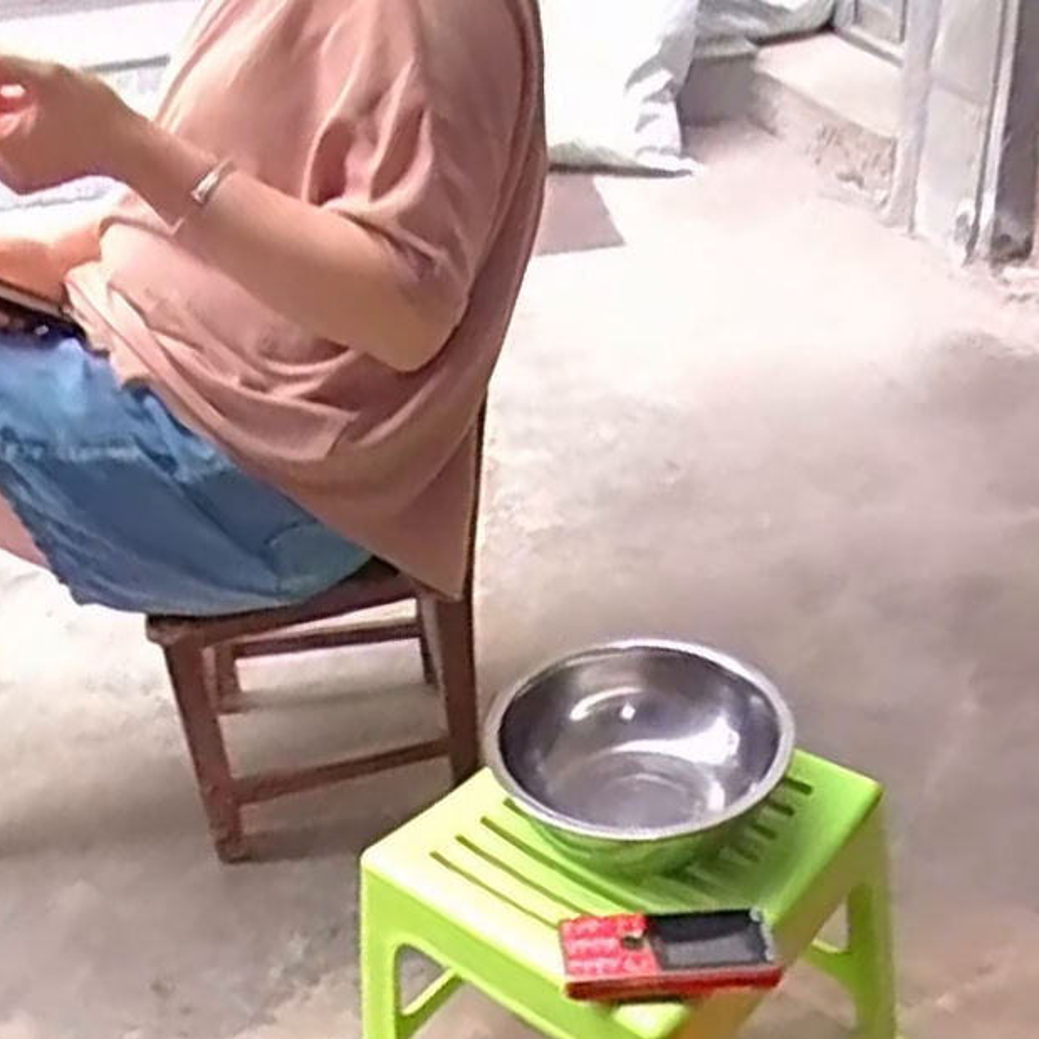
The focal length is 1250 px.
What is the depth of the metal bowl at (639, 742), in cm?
87.0
